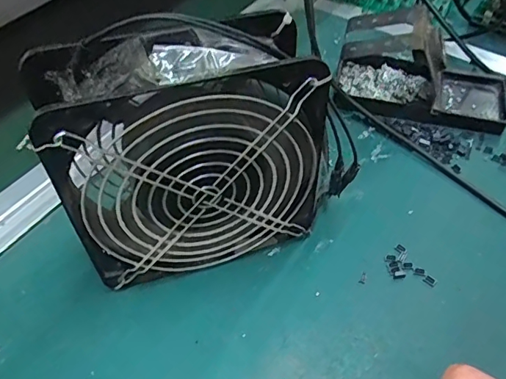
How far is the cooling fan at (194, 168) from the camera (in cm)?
29.5
